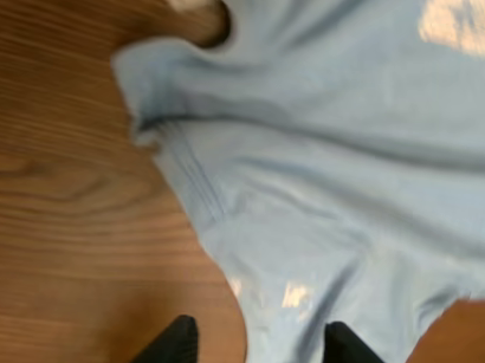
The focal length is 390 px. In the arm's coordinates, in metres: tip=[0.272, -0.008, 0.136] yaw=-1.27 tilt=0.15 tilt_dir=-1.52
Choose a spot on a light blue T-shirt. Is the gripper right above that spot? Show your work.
Light blue T-shirt: at (396, 135)
Where the gripper would land: (225, 141)
Gap right in the picture ≈ 0.104 m
Gap up in the picture ≈ -0.001 m
Picture right, in the arm's axes = (cos(yaw), sin(yaw)) = (cos(-1.27), sin(-1.27)) = (0.296, -0.955)
Picture up, in the arm's axes = (-sin(yaw), cos(yaw)) = (0.955, 0.296)
Move = gap right × picture right + gap up × picture up = 0.104 × (0.296, -0.955) + (-0.001) × (0.955, 0.296) = (0.030, -0.100) m
Goal = tip + move = (0.272, -0.008) + (0.030, -0.100) = (0.302, -0.108) m
Distance to move = √(0.030² + (-0.100)²) = 0.104 m
Lined up (within 0.02 m)? 0.104 ≥ 0.02, so no
